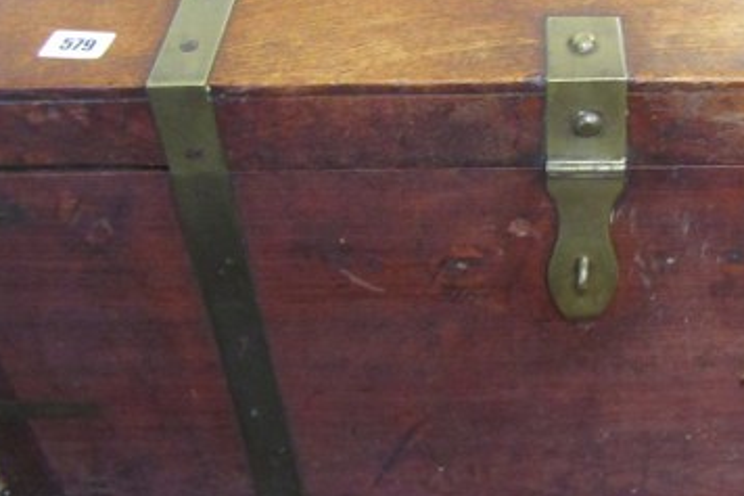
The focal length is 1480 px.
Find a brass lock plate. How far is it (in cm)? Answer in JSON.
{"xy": [584, 155], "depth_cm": 80.4}
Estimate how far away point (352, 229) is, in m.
0.846
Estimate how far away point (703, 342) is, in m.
0.904
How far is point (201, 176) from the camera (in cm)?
81.8
